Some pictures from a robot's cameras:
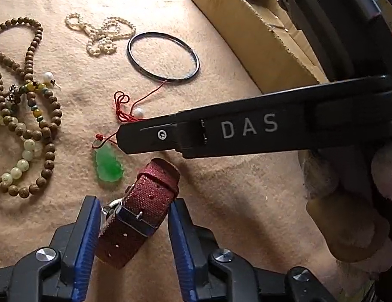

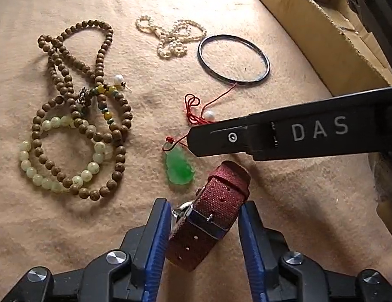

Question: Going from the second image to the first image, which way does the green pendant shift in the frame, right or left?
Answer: left

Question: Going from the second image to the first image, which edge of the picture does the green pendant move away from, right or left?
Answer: right

